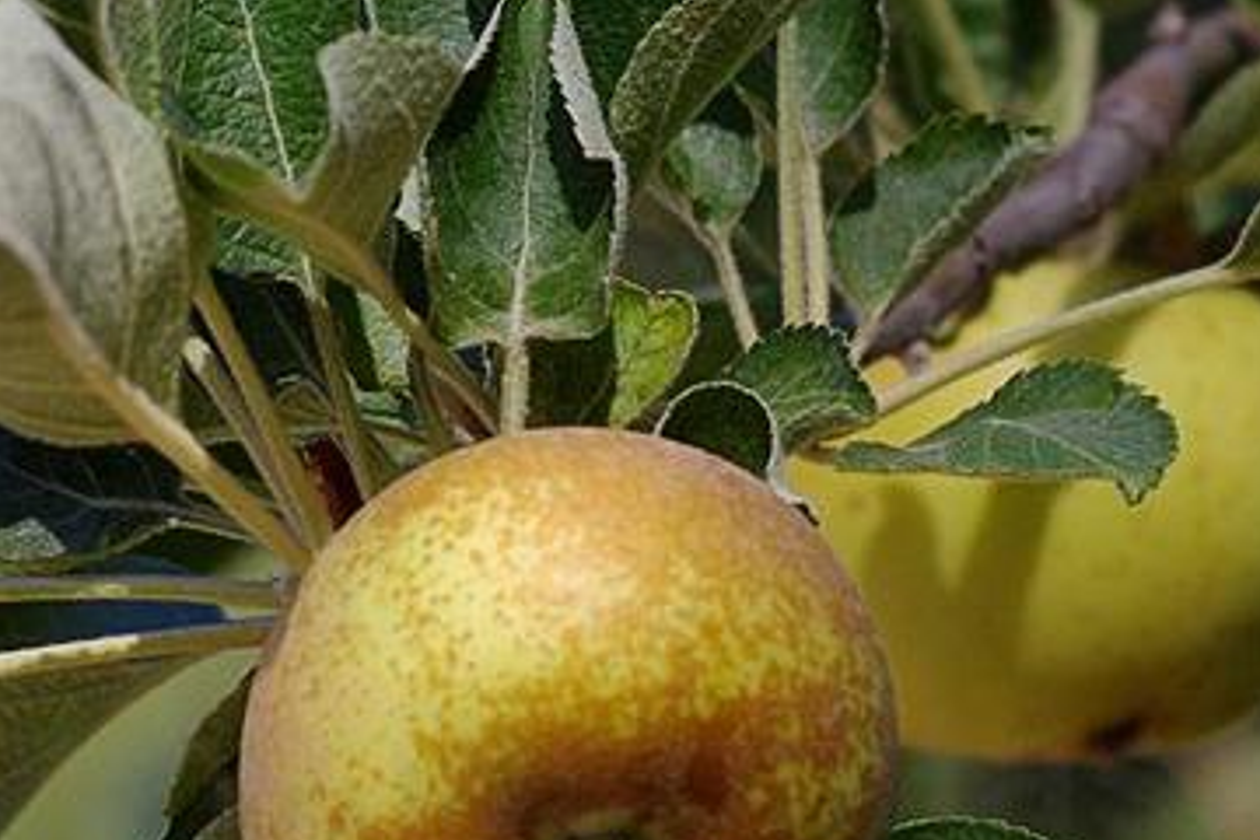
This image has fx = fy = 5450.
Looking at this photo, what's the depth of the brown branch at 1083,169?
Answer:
Roughly 600 mm.
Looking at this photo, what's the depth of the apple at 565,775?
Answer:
Roughly 440 mm.
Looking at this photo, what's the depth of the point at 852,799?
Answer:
Roughly 452 mm.
